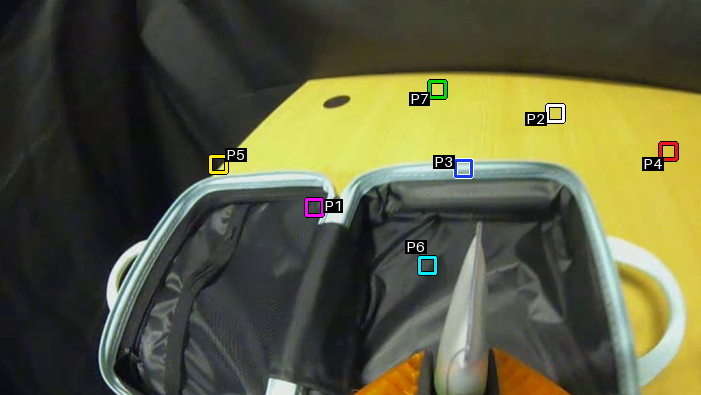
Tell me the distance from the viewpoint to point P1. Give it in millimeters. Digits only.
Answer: 375
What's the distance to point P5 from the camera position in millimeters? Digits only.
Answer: 1025
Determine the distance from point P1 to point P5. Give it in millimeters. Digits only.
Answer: 765
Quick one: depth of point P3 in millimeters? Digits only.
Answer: 318
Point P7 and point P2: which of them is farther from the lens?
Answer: point P7
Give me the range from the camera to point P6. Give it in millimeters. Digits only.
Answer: 313
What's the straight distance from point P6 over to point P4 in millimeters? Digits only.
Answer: 428
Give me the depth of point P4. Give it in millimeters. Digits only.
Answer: 348
